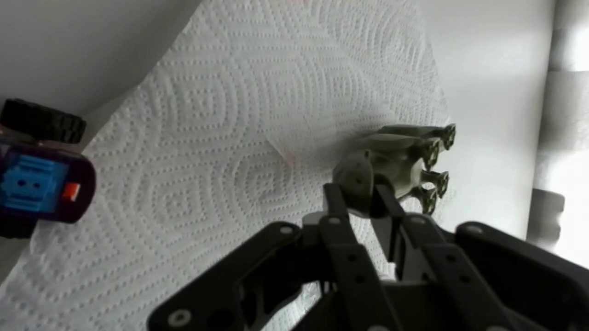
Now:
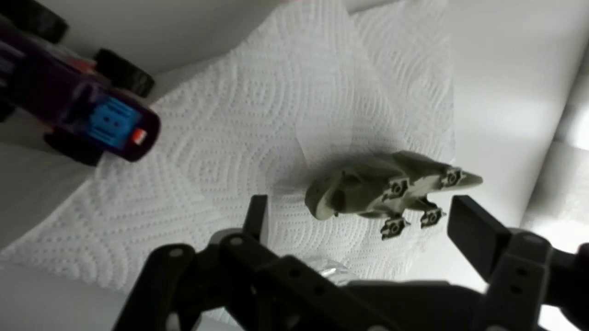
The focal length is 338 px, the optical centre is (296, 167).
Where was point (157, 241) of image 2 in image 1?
[132, 303]
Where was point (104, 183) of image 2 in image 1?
[45, 257]
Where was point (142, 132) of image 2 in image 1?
[77, 185]
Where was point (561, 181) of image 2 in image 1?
[567, 111]
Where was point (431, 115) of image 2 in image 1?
[414, 77]
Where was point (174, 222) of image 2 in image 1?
[150, 273]
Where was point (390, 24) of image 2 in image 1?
out of view
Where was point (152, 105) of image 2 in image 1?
[84, 150]
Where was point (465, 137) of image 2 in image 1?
[456, 92]
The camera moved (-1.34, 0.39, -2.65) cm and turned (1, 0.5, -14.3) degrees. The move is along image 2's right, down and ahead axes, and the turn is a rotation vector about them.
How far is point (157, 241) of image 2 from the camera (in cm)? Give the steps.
In image 1: (132, 303)
Lens distortion: small
Corrected for the turn = (132, 303) rotated by (-1, -0.5, 14.3) degrees = (98, 265)
Shift in x = 98 − 157 = -59 px
Pixels from centre = 98 − 296 = -198 px
Depth = (focal length × move right − pixels from centre × move ahead) / shift = (338 × (-1.34) − (-198) × (-2.65)) / (-59) = (-452.92 − 524.7) / (-59) = -977.62 / (-59) = 16.6 cm
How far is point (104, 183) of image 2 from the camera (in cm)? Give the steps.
In image 1: (45, 257)
Lens distortion: small
Corrected for the turn = (45, 257) rotated by (-1, -0.5, 14.3) degrees = (24, 198)
Shift in x = 24 − 104 = -80 px
Pixels from centre = 24 − 296 = -272 px
Depth = (focal length × move right − pixels from centre × move ahead) / shift = (338 × (-1.34) − (-272) × (-2.65)) / (-80) = (-452.92 − 720.8) / (-80) = -1173.72 / (-80) = 14.7 cm
